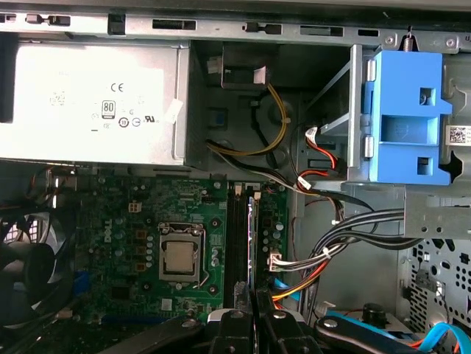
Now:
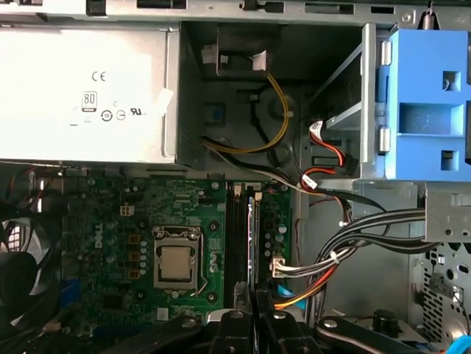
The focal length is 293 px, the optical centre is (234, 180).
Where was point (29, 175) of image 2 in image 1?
[46, 174]
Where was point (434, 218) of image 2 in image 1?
[412, 217]
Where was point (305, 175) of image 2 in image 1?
[300, 177]
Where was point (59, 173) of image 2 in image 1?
[72, 172]
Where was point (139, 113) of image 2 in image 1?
[152, 120]
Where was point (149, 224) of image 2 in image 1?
[155, 220]
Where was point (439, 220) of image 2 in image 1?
[416, 218]
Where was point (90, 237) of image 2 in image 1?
[100, 232]
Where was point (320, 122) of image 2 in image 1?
[315, 128]
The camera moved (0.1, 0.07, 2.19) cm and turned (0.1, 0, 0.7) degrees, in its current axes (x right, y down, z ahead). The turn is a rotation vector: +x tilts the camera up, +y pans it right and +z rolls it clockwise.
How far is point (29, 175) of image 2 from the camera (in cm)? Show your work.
Same point in image 1: (46, 174)
Lens distortion: small
With the camera's turn undone = (46, 174) rotated by (-0.1, 0, -0.7) degrees = (46, 177)
Disparity in x = 46 - 29 = 17 px
Pixels from centre = 46 - 234 = -188 px
Depth = (focal length * move right - pixels from centre * move ahead) / disparity = (293 * 0.1 - (-188) * 2.19) / 17 = (29.3 - (-411.72)) / 17 = 441.02 / 17 = 25.9 cm
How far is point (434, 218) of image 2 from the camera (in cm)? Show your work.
Same point in image 1: (412, 217)
Lens distortion: small
With the camera's turn undone = (412, 217) rotated by (-0.1, 0, -0.7) degrees = (412, 215)
Disparity in x = 412 - 434 = -22 px
Pixels from centre = 412 - 234 = 178 px
Depth = (focal length * move right - pixels from centre * move ahead) / disparity = (293 * 0.1 - 178 * 2.19) / (-22) = (29.3 - 389.82) / (-22) = -360.52 / (-22) = 16.4 cm
